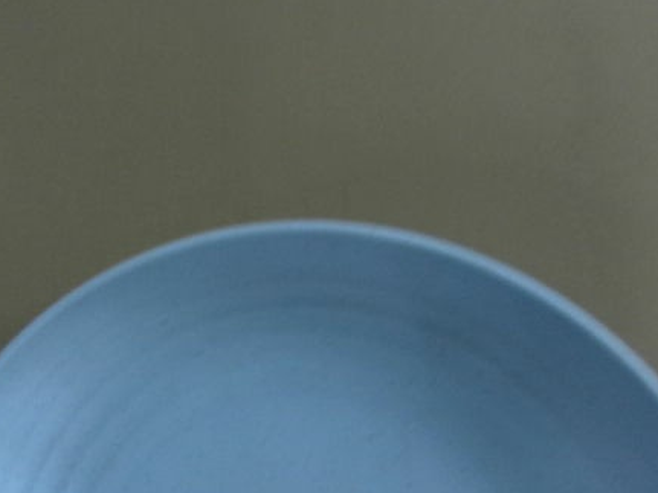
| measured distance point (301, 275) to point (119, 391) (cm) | 6.2 |
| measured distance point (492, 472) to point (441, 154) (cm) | 8.8 |
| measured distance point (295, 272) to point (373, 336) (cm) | 2.9 |
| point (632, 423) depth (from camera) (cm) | 17.8 |
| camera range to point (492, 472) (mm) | 192 |
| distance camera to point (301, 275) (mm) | 188 |
